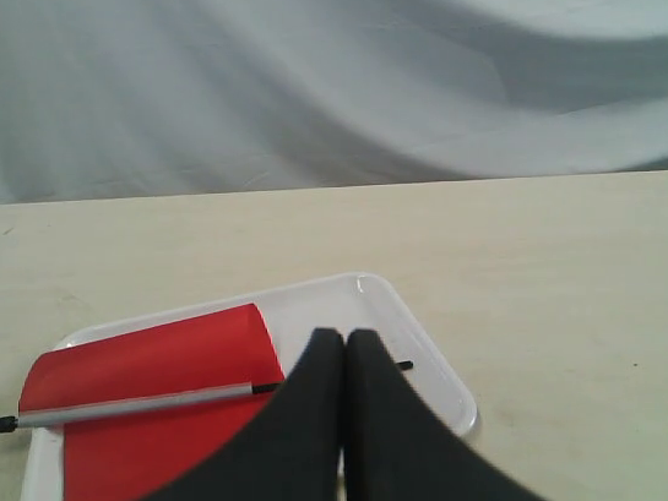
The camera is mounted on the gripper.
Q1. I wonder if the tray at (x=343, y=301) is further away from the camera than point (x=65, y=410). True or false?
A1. True

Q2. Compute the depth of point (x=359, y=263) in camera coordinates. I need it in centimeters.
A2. Point (x=359, y=263) sits about 55.8 cm away.

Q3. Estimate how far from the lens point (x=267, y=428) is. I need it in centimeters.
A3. 8.0 cm from the camera.

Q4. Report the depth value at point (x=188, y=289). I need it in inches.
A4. The camera is 21.2 in from point (x=188, y=289).

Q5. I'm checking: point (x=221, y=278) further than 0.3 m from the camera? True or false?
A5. True

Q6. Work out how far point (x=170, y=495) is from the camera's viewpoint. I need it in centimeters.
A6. About 6.2 cm.

